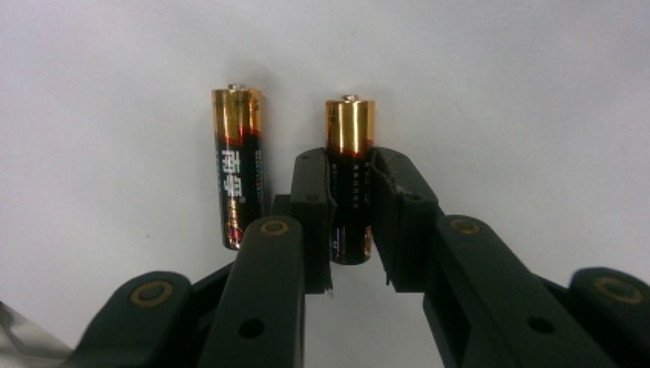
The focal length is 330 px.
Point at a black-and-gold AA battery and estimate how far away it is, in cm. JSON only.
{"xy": [235, 101], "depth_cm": 9.3}
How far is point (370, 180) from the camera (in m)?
0.088
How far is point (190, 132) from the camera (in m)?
0.109
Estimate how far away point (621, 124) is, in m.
0.096
